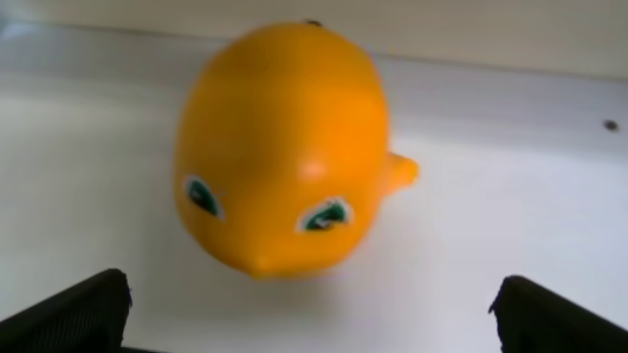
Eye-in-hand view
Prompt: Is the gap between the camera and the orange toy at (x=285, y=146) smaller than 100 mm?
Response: yes

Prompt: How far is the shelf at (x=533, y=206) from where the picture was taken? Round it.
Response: 22 cm

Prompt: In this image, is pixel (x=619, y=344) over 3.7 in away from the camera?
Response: no

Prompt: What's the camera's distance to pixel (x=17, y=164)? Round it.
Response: 21 cm

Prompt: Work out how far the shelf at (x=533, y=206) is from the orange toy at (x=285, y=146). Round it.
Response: 19 cm

